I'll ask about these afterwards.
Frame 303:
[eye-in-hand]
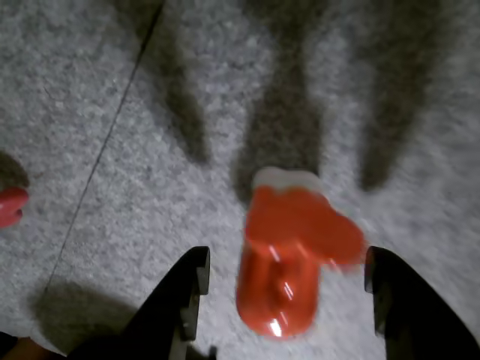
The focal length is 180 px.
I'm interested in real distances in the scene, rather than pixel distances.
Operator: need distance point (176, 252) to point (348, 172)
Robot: about 168mm
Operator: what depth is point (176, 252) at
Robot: about 184mm
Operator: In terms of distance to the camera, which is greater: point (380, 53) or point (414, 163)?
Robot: point (414, 163)
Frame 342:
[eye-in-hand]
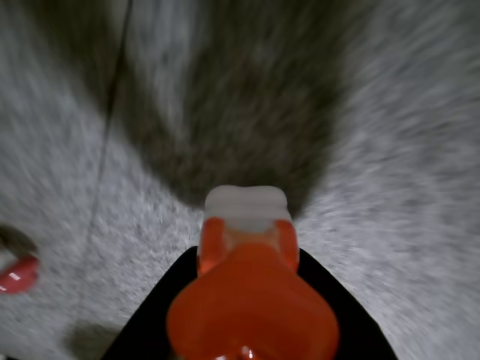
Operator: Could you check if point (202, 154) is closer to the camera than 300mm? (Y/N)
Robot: Y
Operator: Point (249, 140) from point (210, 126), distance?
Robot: about 22mm
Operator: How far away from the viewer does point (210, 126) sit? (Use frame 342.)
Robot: about 101mm
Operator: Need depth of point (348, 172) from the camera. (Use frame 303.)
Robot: about 133mm
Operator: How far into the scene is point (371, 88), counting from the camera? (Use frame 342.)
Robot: about 88mm
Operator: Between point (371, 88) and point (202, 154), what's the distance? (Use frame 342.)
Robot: about 92mm
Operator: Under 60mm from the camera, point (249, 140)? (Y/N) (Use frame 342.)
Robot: N
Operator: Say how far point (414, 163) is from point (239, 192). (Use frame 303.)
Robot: about 123mm
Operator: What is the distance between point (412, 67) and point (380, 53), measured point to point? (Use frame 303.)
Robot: about 22mm
